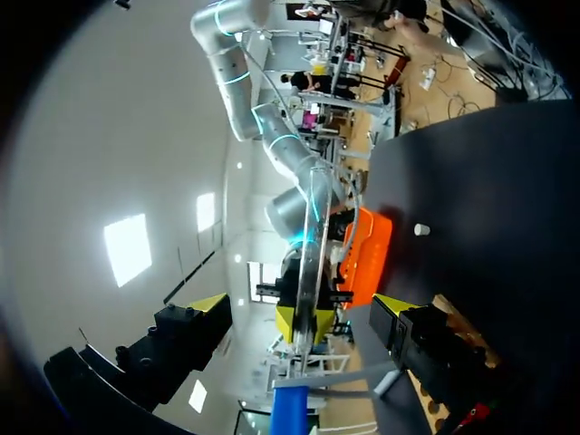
The picture puts the point at [213, 294] at a depth of 11 ft.
The distance from the camera to the point at [166, 99] is 5 ft.
Of the point at [237, 200] and the point at [407, 78], the one farther from the camera is the point at [237, 200].
